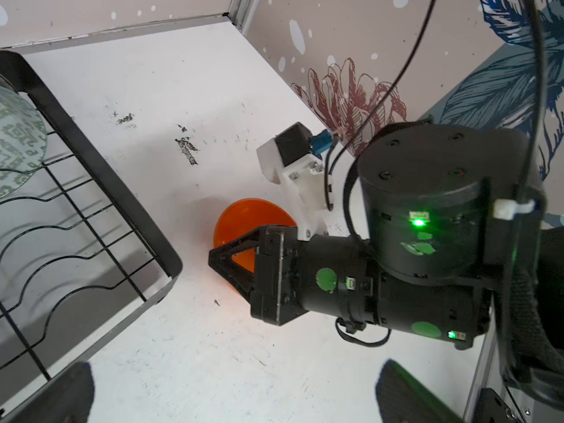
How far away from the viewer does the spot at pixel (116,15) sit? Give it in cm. Approximately 45 cm.
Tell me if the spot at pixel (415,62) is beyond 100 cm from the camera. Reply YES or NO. NO
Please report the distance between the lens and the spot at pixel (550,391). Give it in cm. About 16 cm from the camera.
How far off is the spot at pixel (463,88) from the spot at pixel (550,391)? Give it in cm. They're about 46 cm apart.
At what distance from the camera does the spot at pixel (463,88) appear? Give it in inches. Looks like 20 in.
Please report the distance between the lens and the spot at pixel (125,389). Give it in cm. About 24 cm from the camera.
